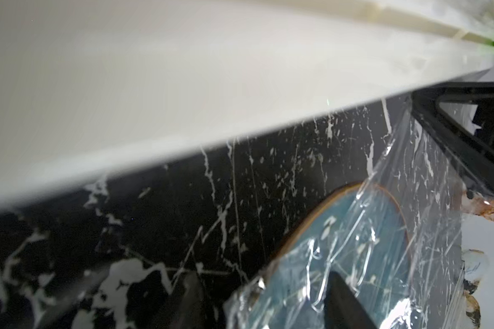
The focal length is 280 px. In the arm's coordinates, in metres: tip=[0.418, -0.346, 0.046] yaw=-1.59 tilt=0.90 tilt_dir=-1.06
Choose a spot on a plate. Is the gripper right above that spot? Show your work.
Plate: pixel (353, 226)
Where the gripper would land: (209, 255)
Offset right in the image ≈ 0.128 m
Offset up in the image ≈ -0.026 m (as if seen from straight overhead; perspective puts the point's pixel above the landing spot)
Image right, in the arm's axes = (cos(yaw), sin(yaw)) = (cos(-1.59), sin(-1.59)) = (-0.019, -1.000)
Image up, in the arm's axes = (-sin(yaw), cos(yaw)) = (1.000, -0.019)
Move = offset right · image right + offset up · image up = 0.128 · (-0.019, -1.000) + (-0.026) · (1.000, -0.019) = (-0.028, -0.128) m
Target = tip + move = (0.418, -0.346) + (-0.028, -0.128) = (0.390, -0.474) m
Distance to move = √((-0.028)² + (-0.128)²) = 0.131 m
Lined up (within 0.02 m)? 0.131 ≥ 0.02, so no
